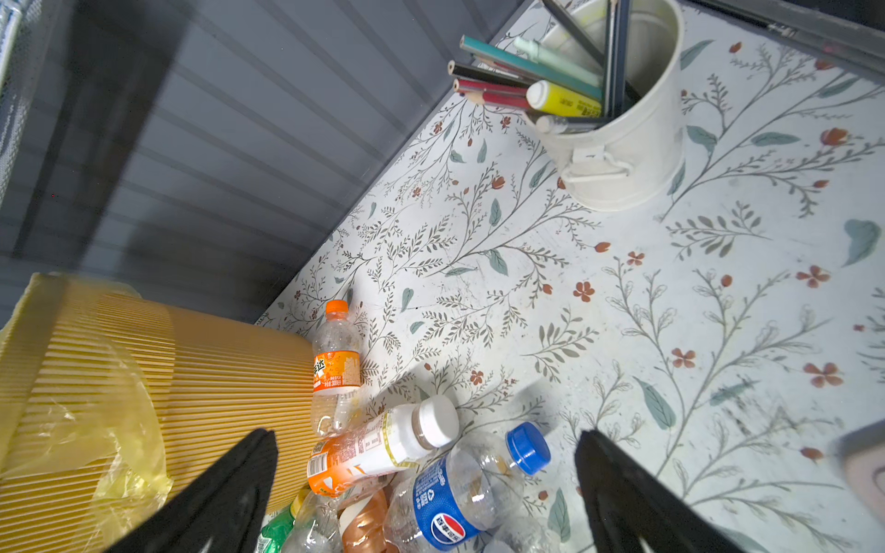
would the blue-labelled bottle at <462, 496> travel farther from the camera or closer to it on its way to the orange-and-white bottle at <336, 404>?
Farther
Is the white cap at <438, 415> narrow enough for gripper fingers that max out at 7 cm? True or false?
True
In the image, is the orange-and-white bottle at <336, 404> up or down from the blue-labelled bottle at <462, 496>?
Up
